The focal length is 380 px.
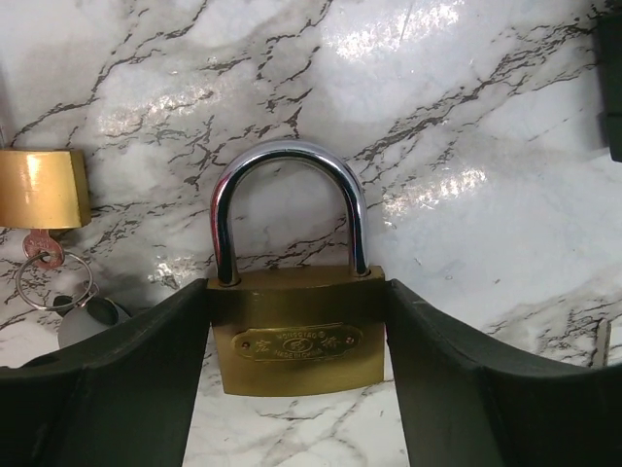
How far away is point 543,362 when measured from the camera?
0.07m

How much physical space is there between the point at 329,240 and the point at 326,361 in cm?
4.6

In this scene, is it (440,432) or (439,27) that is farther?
(439,27)

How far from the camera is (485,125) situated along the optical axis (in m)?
0.14

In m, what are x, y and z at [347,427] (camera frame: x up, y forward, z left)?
(-0.093, 0.185, -0.017)

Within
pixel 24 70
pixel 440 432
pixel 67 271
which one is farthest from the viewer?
pixel 67 271

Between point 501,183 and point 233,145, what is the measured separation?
0.10 metres

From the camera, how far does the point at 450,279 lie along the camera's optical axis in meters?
0.16

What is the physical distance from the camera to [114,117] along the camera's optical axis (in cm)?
12.8

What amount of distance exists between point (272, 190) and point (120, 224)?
0.193 ft

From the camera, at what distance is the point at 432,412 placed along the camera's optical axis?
0.08m

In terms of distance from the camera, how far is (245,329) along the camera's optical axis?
5.47 inches

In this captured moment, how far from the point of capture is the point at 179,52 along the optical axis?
12.2 centimetres

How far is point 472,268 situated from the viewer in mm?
156

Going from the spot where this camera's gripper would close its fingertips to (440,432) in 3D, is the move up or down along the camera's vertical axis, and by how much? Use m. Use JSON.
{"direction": "down", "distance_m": 0.022}

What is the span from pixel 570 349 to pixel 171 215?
0.18m

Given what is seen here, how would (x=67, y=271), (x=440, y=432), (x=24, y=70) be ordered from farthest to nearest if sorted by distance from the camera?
(x=67, y=271), (x=24, y=70), (x=440, y=432)

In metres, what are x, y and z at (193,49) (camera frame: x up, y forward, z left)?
(0.061, 0.121, 0.039)

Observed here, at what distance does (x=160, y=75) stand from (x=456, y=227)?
119 mm

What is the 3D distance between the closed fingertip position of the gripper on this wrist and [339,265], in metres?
0.02

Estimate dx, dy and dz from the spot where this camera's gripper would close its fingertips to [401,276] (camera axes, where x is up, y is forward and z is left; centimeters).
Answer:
(0.3, 0.7, -4.2)

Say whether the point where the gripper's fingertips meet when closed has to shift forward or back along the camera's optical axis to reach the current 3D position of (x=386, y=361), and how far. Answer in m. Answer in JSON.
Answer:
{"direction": "forward", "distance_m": 0.021}

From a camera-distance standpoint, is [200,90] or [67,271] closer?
[200,90]

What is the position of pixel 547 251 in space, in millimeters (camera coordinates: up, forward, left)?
(-5, 154, -96)

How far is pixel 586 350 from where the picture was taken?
6.88 inches

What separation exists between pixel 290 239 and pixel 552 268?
0.11 m

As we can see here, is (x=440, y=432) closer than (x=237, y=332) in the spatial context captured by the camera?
Yes
